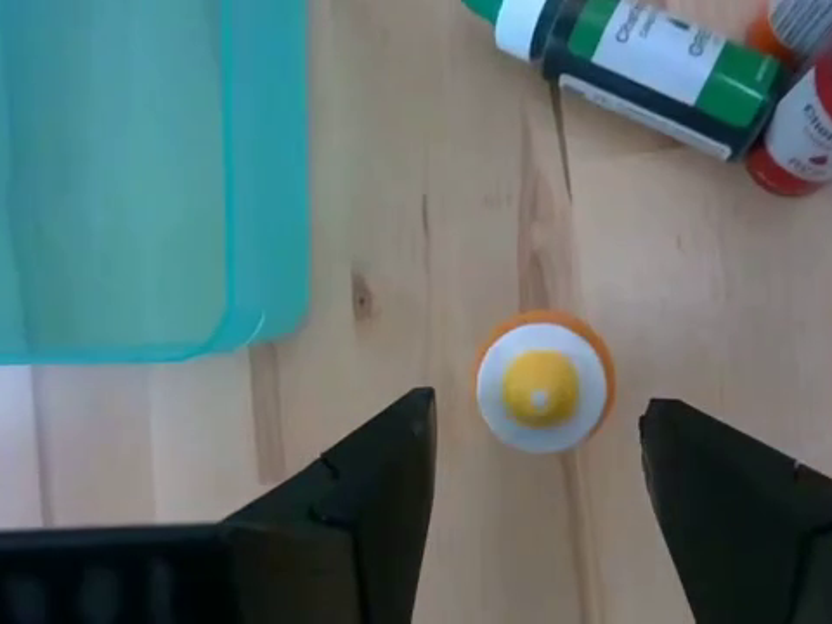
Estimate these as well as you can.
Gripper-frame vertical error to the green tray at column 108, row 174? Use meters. 0.033 up
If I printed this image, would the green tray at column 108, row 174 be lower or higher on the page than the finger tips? higher
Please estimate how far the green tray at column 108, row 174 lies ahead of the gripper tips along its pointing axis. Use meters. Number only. 0.139
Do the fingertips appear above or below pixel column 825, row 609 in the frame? above
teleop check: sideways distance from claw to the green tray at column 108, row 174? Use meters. 0.170 left
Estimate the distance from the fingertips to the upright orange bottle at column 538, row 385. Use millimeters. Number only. 6
